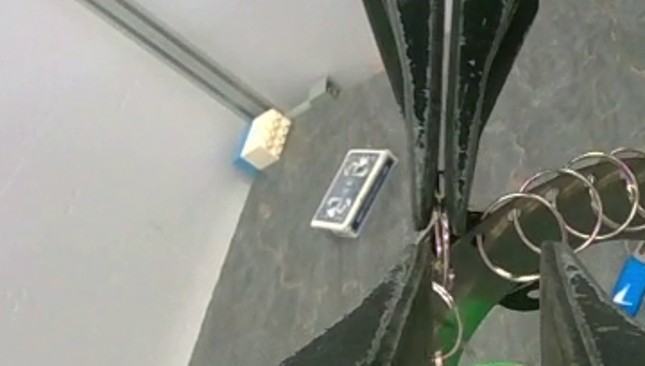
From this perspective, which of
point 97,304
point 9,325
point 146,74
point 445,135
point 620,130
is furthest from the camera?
point 146,74

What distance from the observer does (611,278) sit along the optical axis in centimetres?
48.2

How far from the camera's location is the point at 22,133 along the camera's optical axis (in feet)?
2.91

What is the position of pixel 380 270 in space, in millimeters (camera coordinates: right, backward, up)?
(54, -695, -77)

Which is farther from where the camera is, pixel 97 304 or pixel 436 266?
pixel 97 304

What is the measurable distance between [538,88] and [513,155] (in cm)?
7.0

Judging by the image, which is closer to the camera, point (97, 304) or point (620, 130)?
point (620, 130)

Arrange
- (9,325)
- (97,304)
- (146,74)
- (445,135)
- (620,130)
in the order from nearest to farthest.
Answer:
(445,135), (620,130), (9,325), (97,304), (146,74)

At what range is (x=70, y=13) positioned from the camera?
971 mm

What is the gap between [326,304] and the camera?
2.408 ft

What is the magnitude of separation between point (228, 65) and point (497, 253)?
892 millimetres

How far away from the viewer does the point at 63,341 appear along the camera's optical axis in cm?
83.9

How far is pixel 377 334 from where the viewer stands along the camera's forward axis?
0.10 metres

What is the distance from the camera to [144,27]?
3.291ft

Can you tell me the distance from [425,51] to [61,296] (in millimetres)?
749

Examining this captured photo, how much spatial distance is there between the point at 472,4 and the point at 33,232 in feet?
2.51

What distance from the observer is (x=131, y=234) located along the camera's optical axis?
3.037ft

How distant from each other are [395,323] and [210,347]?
0.79 m

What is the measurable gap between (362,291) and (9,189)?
0.39 m

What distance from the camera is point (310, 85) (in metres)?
1.03

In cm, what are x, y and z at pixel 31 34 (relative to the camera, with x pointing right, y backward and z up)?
(-31.1, -93.3, 16.4)

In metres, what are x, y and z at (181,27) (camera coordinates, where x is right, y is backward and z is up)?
(-0.167, -1.011, 0.192)

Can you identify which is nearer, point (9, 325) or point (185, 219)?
point (9, 325)
